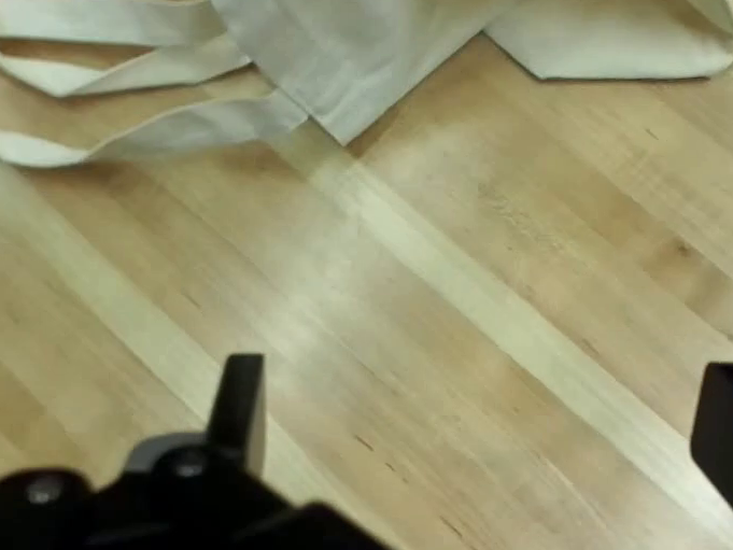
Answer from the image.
If I'm looking through this camera, how far away is the surface at <490, 37>? (Unit: inches) Just the number.
17.5
For my depth test, please say which of the surface at <203, 45> and the bag near <372, 25> is the farther object.
surface at <203, 45>
Is it the case that the surface at <72, 301> is closer to the camera than the surface at <250, 383>? Yes or no?
no
Estimate the camera's range to the surface at <608, 102>. (Unit: inches) Just the number.
17.0
Between the surface at <283, 156> and the bag near <372, 25>, how far is it? (Unit: inches) Just the number.
3.4
Checking: how far is the surface at <490, 37> from the surface at <203, 45>? (Unit: inches) Just the number.
6.3
Depth of the surface at <283, 156> from the viewer? (Unit: inches) Just the number.
17.1
